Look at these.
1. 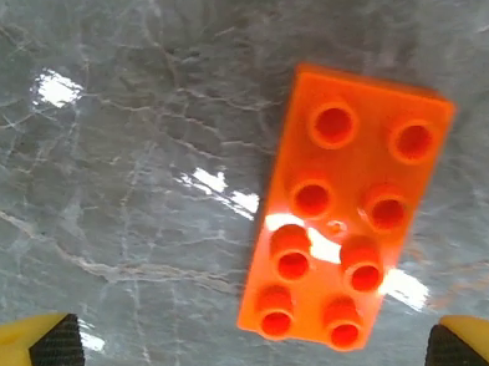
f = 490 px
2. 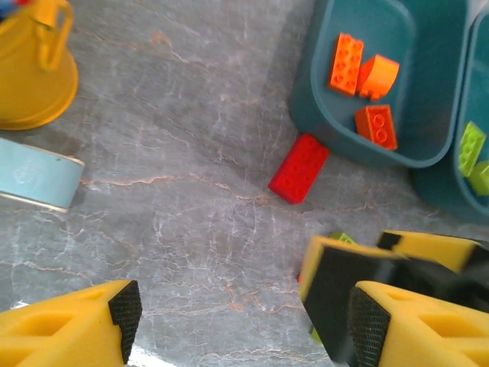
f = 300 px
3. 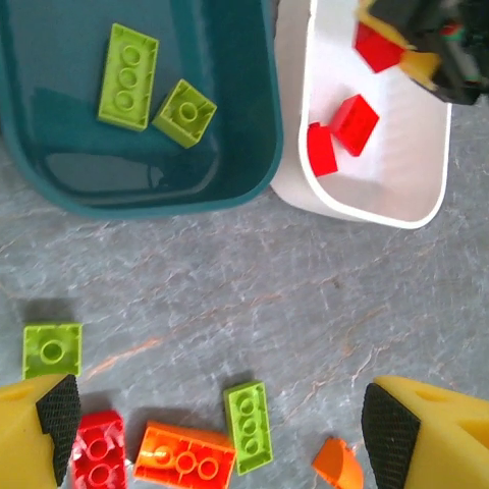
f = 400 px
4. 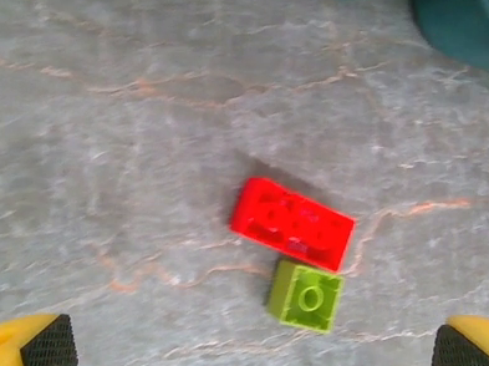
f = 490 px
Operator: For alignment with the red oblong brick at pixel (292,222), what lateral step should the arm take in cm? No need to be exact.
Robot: right by 2
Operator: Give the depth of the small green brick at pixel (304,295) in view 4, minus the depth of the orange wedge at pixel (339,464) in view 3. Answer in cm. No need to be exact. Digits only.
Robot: -6
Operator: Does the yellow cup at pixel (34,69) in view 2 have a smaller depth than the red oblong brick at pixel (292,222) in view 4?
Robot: Yes.
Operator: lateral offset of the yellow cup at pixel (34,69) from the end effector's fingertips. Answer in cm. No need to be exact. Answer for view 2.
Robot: left by 13
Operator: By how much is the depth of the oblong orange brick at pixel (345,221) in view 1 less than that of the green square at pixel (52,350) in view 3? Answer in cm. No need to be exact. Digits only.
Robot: 13
